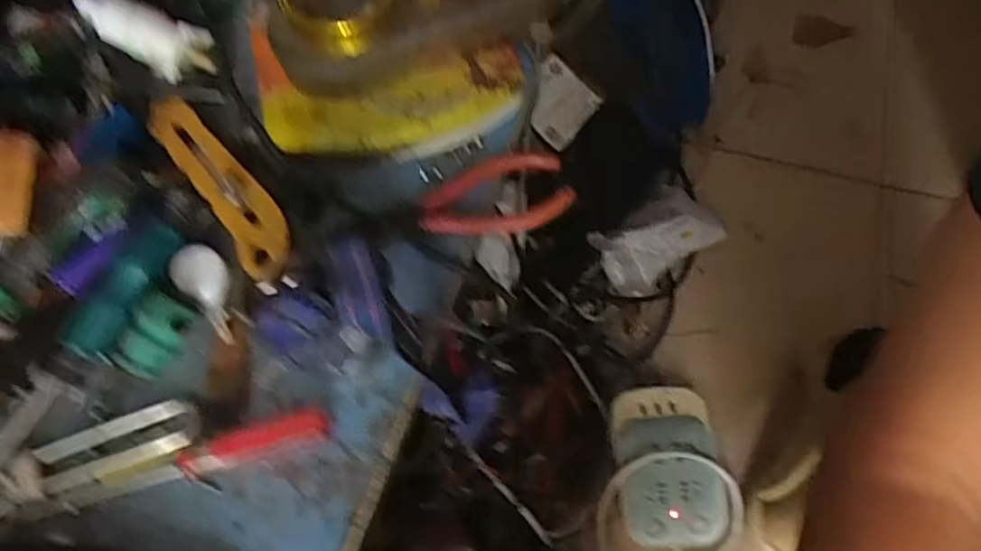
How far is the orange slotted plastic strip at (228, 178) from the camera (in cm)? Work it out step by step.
Edges: (164, 97), (283, 272)
Physical size across the line of sight ≈ 12.8 cm
Apparent size = √((283 - 164)² + (272 - 97)²) = 212 px
Focal length ≈ 650 px
Distance from the camera = focal length · physical size / apparent size = 650 · 12.8 / 212 = 39.2 cm
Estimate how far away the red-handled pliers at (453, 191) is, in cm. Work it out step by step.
Edges: (349, 231), (570, 186)
Physical size across the line of sight ≈ 13.6 cm
Apparent size = √((570 - 349)² + (231 - 186)²) = 226 px
Distance from the camera = focal length · physical size / apparent size = 650 · 13.6 / 226 = 39.1 cm
